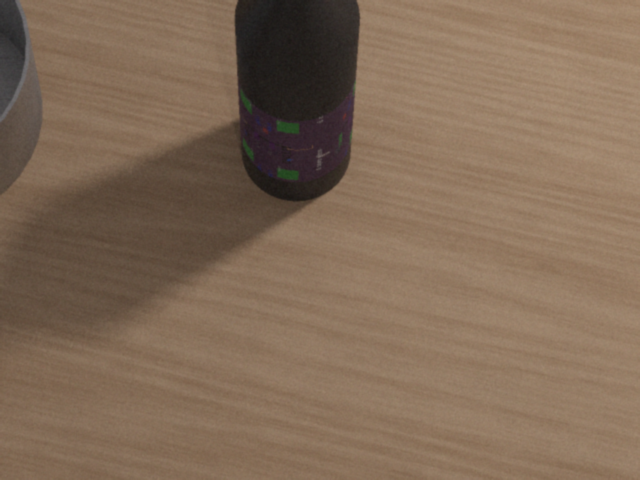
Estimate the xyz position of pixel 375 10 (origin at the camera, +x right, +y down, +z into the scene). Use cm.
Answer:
(4.6, -19.0, 170.6)

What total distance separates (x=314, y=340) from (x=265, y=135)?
0.565 feet

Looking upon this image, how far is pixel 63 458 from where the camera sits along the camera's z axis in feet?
5.138

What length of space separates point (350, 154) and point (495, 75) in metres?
0.141

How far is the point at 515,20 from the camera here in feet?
5.593

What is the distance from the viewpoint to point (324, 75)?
4.718ft

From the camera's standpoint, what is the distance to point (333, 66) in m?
1.433

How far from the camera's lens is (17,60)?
1681 mm

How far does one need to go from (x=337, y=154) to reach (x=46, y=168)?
0.788ft

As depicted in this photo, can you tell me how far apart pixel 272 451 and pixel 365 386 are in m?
0.088

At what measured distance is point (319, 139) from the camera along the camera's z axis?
1539mm

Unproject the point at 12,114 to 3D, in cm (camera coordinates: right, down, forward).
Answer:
(-23.1, -9.4, 155.5)

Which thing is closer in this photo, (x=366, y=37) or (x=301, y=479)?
(x=301, y=479)

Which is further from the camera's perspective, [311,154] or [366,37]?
[366,37]

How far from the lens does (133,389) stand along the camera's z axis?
158.7 centimetres

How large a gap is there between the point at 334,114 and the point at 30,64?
0.240 meters

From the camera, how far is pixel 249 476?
5.129ft

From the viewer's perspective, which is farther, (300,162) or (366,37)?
(366,37)

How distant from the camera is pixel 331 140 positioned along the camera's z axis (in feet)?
5.097

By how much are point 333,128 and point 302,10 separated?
16.1cm

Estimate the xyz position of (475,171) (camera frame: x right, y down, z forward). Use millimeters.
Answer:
(125, -55, 1656)
